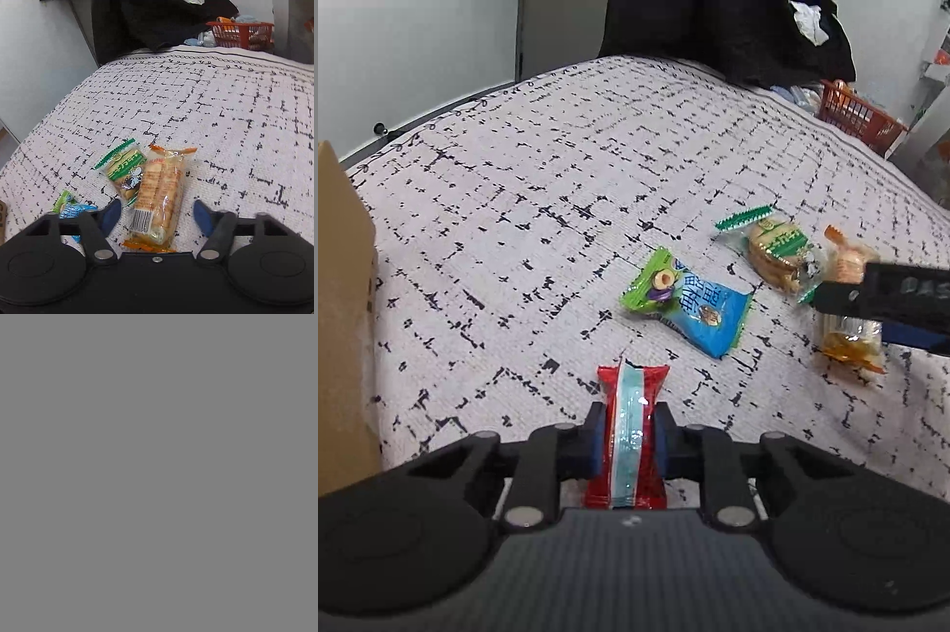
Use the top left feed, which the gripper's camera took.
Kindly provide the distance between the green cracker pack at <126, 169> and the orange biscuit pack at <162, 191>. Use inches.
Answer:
The actual distance between the green cracker pack at <126, 169> and the orange biscuit pack at <162, 191> is close to 2.5 in.
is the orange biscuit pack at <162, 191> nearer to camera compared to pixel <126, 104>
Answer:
Yes.
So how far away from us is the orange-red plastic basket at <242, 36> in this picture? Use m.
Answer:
The orange-red plastic basket at <242, 36> lies at roughly 0.316 m from the camera.
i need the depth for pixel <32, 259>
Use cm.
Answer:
The depth of pixel <32, 259> is 4.4 cm.
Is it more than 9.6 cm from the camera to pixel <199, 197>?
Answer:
Yes.
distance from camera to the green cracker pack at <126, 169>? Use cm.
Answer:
The camera is separated from the green cracker pack at <126, 169> by 19.4 cm.
